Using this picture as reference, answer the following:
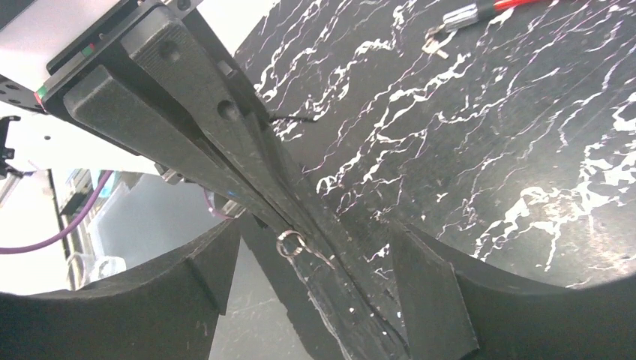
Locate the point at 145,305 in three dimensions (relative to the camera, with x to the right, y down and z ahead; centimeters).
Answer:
(-3.6, 2.5, 6.7)

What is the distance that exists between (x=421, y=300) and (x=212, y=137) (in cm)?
10.9

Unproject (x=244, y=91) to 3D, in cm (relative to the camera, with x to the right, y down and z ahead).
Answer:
(-4.1, -5.1, 17.9)

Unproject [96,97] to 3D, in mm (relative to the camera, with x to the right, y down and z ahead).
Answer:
(-81, -31, 118)

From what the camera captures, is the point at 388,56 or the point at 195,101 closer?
the point at 195,101

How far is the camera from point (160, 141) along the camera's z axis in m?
0.140

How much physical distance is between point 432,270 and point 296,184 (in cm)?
44.5

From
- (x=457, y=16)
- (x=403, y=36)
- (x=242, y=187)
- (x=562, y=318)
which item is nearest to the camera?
(x=562, y=318)

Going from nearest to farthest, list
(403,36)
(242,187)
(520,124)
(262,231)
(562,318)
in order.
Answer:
1. (562,318)
2. (242,187)
3. (520,124)
4. (403,36)
5. (262,231)

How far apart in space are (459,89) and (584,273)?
0.822 feet

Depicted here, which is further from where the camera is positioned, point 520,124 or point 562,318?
point 520,124

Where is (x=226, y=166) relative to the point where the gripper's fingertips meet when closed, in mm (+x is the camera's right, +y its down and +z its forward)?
(-36, -26, 6)

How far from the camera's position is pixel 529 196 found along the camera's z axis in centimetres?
36.4

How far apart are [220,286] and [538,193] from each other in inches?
14.62

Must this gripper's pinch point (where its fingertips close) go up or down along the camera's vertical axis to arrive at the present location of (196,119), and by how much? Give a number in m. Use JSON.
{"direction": "up", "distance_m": 0.045}

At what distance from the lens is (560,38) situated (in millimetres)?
375

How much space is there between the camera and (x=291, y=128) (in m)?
0.559

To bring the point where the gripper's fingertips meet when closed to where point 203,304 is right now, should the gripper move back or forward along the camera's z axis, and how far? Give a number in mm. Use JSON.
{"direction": "back", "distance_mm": 49}

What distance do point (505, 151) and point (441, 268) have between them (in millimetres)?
358

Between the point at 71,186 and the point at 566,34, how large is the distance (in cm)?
111.8

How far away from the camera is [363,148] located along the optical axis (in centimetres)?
48.2

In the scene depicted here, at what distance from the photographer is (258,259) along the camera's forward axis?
0.543 m

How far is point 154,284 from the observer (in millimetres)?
75

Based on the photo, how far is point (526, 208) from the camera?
14.28 inches

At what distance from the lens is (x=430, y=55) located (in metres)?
0.454

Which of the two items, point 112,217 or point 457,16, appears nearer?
point 457,16

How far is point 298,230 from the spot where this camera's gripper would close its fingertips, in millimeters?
23
